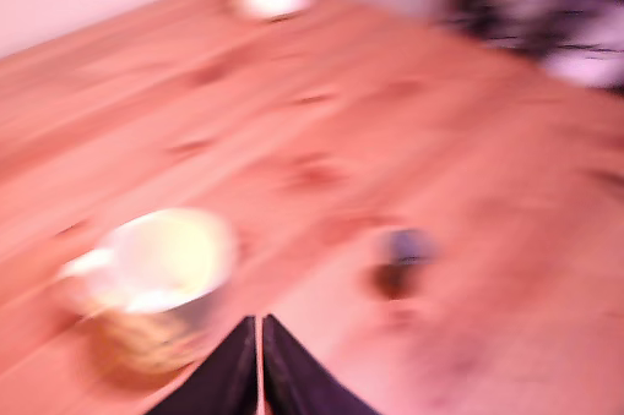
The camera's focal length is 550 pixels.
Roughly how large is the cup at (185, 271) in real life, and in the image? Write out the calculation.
True span ≈ 13.5 cm
Endpoints: (104, 330), (234, 237)
Apparent span = √((234 − 104)² + (330 − 237)²) = 160 px
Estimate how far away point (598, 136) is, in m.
0.582
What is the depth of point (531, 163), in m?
0.553
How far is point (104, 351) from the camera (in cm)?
40.5
